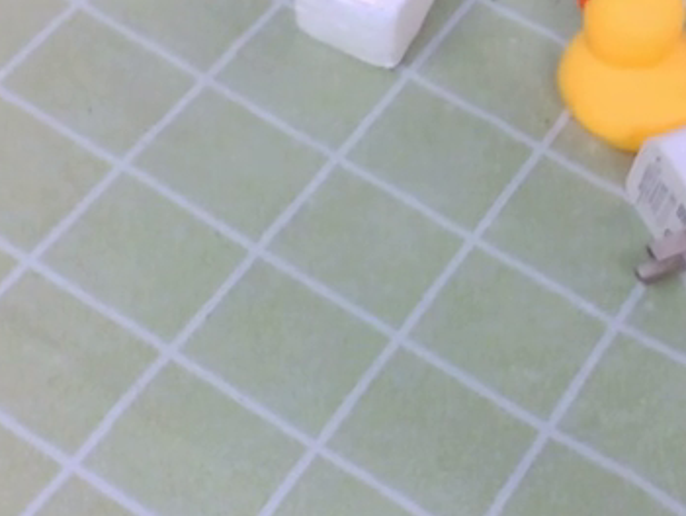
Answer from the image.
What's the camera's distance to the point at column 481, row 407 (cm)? 33.1
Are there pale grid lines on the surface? Yes, pale lines form a grid across the green surface.
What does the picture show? A green tiled surface with pale lines, a yellow rubber duck at the top right, a white object at the top, and a white item with a barcode at the right edge next to a pinkish-grey piece.
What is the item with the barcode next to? It is next to the yellow rubber duck.
